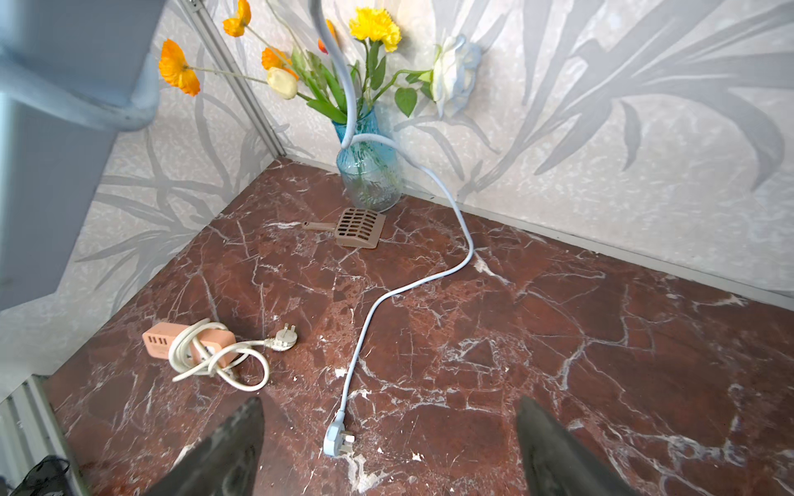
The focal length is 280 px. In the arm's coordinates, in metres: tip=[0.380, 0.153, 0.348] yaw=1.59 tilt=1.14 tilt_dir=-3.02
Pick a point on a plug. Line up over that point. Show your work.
Plug: at (337, 443)
Going straight down, the gripper lands at: (445, 464)
Error right in the image ≈ -0.141 m
Error up in the image ≈ 0.020 m
Image right, in the arm's axes = (cos(yaw), sin(yaw)) = (cos(1.59), sin(1.59)) = (-0.019, 1.000)
Image up, in the arm's axes = (-sin(yaw), cos(yaw)) = (-1.000, -0.019)
Move = error right * image right + error up * image up = -0.141 * (-0.019, 1.000) + 0.020 * (-1.000, -0.019) = (-0.017, -0.141) m
Target = tip + move = (0.380, 0.153) + (-0.017, -0.141) = (0.363, 0.012) m
Length of the move = sqrt((-0.017)^2 + (-0.141)^2) = 0.142 m
Lined up to begin with (within 0.02 m)? 0.142 >= 0.02, so no
